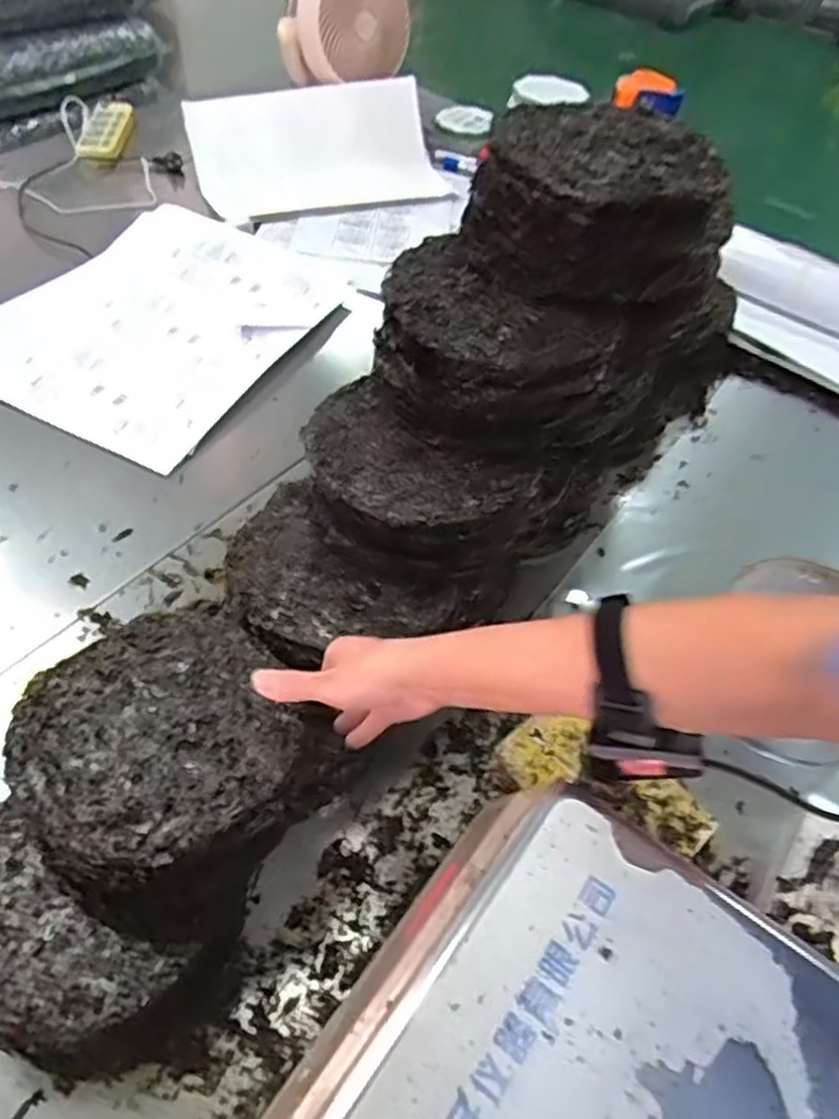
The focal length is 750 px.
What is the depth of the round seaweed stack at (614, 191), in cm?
69.0
